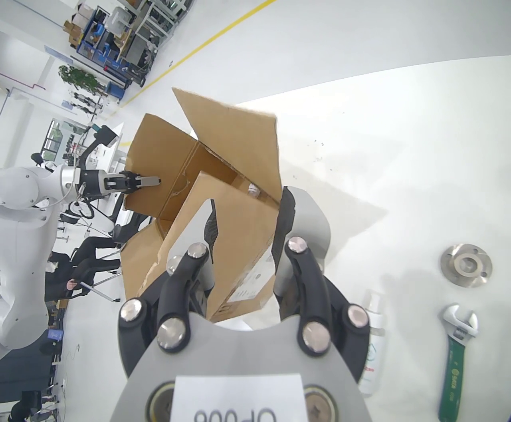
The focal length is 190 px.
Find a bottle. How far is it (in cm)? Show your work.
Position in the image: (373, 302)
Endpoints: (370, 395), (375, 291)
Apparent span = √((375 - 370)² + (395 - 291)²) = 104 px
Actual span ≈ 14.2 cm
Distance = focal length · actual span / apparent span = 190 · 14.2 / 104 = 25.9 cm
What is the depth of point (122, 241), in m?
2.05
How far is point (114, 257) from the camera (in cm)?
238.2
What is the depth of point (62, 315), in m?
3.79
